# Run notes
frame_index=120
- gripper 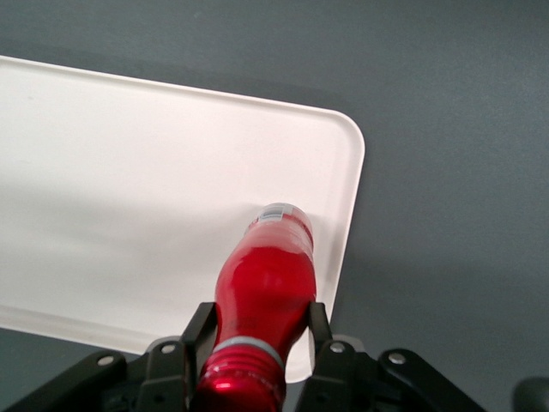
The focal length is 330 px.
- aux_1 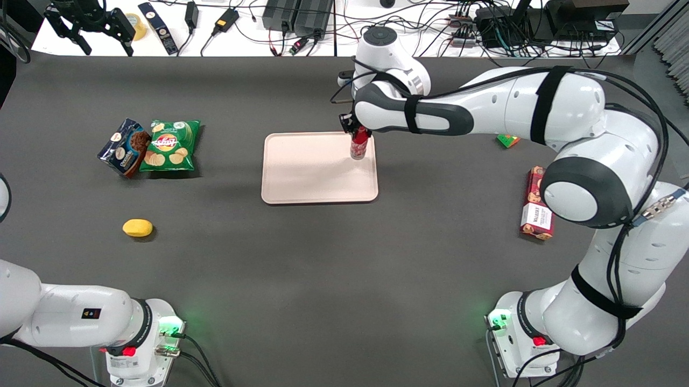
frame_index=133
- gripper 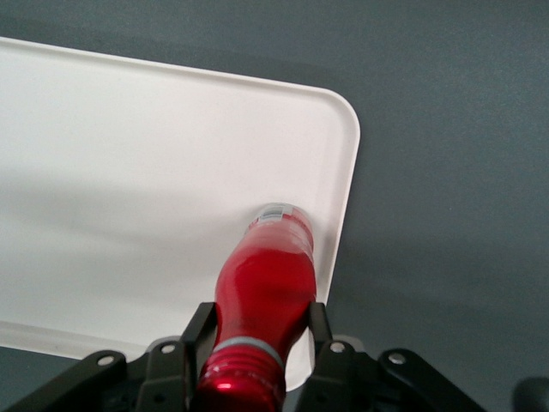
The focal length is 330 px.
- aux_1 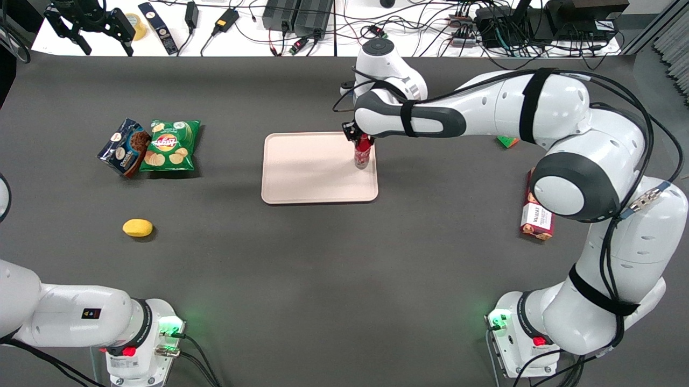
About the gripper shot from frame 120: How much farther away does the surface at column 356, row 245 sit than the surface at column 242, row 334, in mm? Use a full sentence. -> The distance from the camera to the surface at column 356, row 245 minus the distance to the surface at column 242, row 334 comes out to 208 millimeters.
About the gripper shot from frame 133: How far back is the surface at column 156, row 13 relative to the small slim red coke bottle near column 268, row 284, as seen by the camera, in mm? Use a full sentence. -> Taking the small slim red coke bottle near column 268, row 284 as the reference, the surface at column 156, row 13 is farther away by 119 millimeters.
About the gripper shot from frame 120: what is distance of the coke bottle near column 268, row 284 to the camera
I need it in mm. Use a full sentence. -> The camera is separated from the coke bottle near column 268, row 284 by 140 millimeters.
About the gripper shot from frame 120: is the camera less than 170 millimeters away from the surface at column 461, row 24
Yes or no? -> no
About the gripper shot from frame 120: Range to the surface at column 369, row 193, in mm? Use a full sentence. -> The distance from the camera to the surface at column 369, row 193 is 316 millimeters.
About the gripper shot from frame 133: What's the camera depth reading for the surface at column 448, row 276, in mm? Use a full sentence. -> The surface at column 448, row 276 sits 290 millimeters from the camera.
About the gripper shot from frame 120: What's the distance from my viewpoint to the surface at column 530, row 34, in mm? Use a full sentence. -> Seen from the camera, the surface at column 530, row 34 lies at a depth of 291 millimeters.
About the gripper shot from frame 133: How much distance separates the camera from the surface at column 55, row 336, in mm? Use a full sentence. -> The camera is separated from the surface at column 55, row 336 by 309 millimeters.
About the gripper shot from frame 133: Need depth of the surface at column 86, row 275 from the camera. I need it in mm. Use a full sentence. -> In camera coordinates, the surface at column 86, row 275 has a depth of 298 millimeters.
